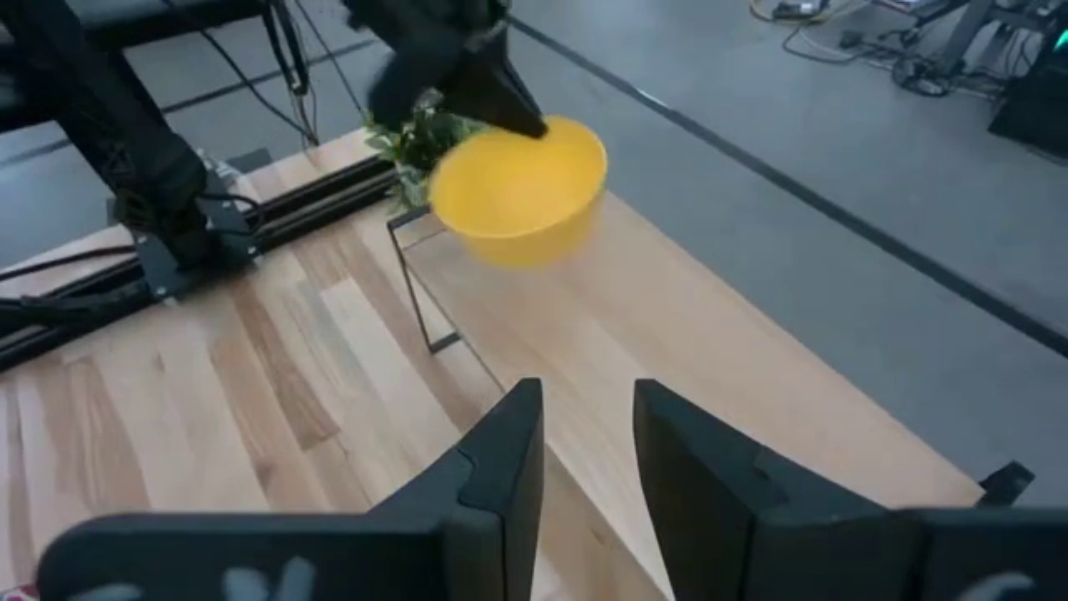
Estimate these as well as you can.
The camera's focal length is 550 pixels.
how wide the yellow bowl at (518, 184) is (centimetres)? Around 11.6 centimetres, I'd say.
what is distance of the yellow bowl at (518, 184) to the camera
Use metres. It's about 0.405 metres away.
